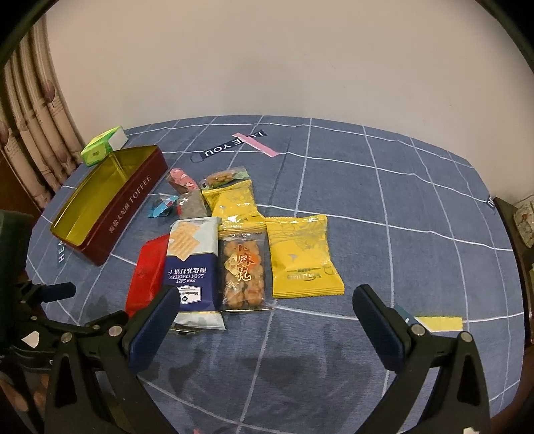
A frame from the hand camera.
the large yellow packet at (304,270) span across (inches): 2.4
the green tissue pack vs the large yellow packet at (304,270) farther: green tissue pack
